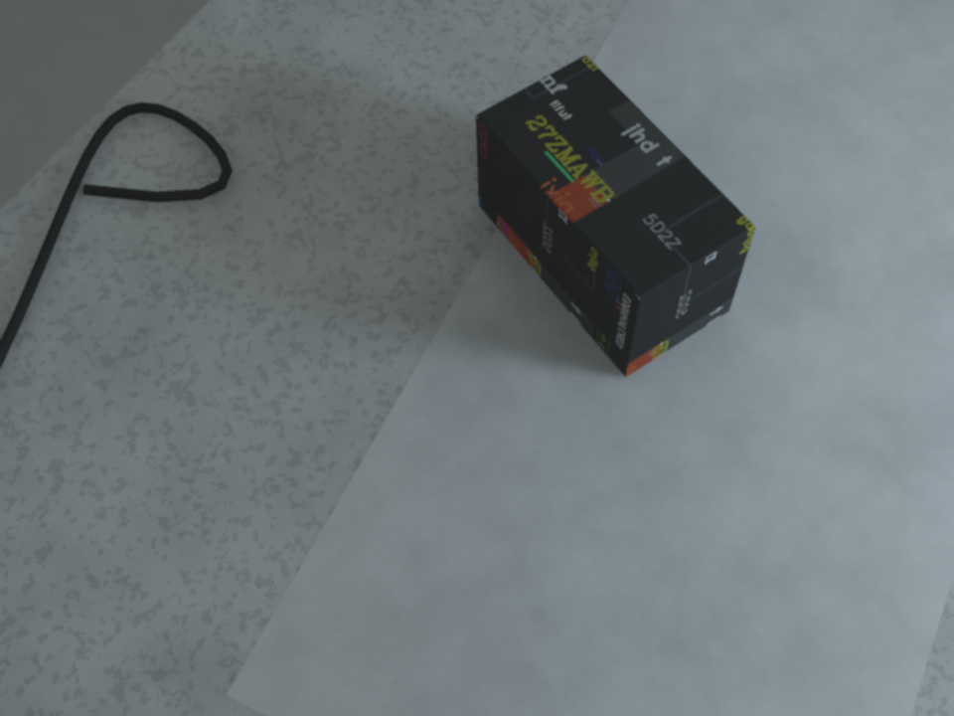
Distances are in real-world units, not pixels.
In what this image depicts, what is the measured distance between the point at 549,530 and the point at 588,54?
0.29 metres

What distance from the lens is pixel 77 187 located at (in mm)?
640

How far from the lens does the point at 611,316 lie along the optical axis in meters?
0.55

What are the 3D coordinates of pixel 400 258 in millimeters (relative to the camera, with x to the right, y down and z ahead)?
(-40, -52, 618)

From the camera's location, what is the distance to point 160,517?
550 millimetres

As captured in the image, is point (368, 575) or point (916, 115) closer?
point (368, 575)

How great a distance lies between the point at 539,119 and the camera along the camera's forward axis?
1.852 feet

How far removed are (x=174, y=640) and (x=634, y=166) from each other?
29.8 cm

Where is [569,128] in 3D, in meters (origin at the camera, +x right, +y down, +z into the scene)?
(0.044, -0.108, 0.561)

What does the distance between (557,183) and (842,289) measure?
0.17m

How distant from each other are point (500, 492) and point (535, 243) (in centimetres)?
12.6

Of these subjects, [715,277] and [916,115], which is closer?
[715,277]

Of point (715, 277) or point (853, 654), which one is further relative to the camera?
point (715, 277)

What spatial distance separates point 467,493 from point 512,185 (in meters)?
0.15

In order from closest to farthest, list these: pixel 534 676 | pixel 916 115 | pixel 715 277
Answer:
pixel 534 676
pixel 715 277
pixel 916 115

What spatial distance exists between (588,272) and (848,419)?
144 mm

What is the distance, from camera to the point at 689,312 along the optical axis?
0.56 meters

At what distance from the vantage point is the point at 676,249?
52.7 cm

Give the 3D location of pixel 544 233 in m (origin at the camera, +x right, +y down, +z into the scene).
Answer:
(0.032, -0.060, 0.572)

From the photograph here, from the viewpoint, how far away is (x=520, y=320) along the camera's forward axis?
59.7 centimetres

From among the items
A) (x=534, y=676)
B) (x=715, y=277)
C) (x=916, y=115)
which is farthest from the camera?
(x=916, y=115)

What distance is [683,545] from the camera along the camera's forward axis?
53.8 cm

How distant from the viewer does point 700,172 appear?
21.55 inches
